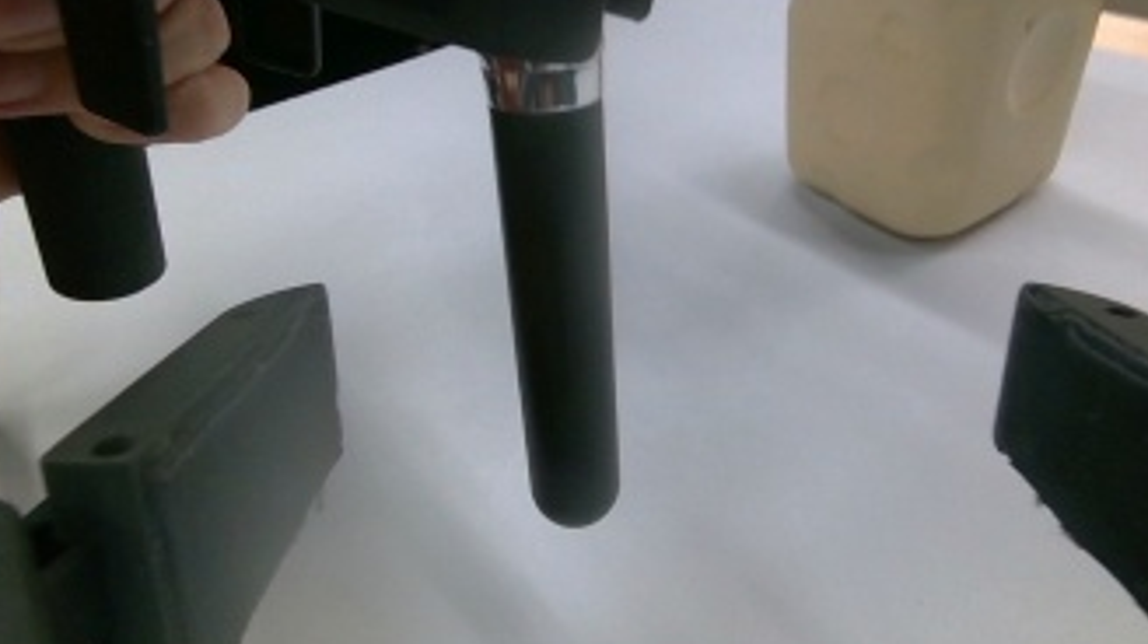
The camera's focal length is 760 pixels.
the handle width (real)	15 mm.
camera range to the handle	114 mm.
